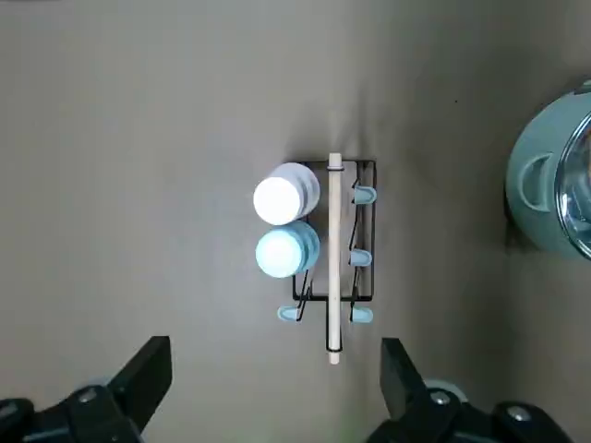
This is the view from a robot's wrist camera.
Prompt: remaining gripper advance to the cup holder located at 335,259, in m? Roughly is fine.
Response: 0.26

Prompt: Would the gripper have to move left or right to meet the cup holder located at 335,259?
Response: right

